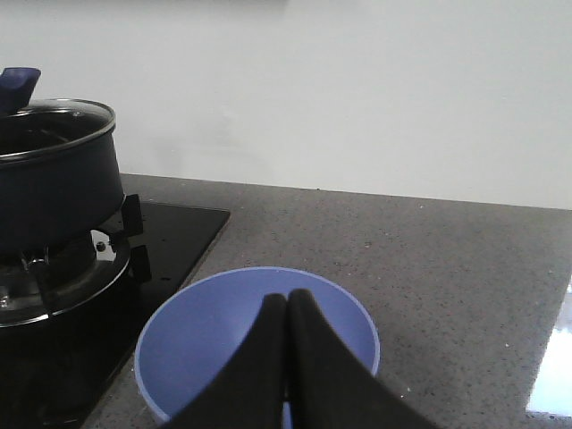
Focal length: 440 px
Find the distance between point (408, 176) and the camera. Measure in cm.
63 centimeters.
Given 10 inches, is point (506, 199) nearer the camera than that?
no
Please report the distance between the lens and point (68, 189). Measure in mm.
Looks like 370 millimeters.
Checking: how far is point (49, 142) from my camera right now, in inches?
It's 17 inches away.
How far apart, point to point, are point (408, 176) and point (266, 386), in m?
Best guess: 0.59 meters.
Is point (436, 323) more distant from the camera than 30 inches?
no
